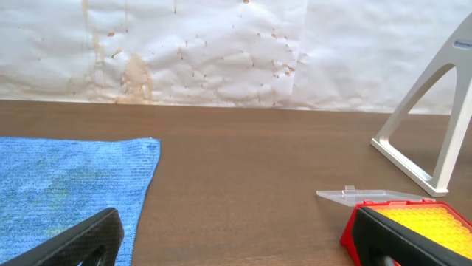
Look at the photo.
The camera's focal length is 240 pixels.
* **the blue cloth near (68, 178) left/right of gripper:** left
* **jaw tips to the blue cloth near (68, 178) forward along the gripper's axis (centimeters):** 19
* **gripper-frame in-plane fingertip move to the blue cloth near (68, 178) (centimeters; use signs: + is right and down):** [-25, 14]
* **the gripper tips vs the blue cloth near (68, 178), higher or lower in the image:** lower
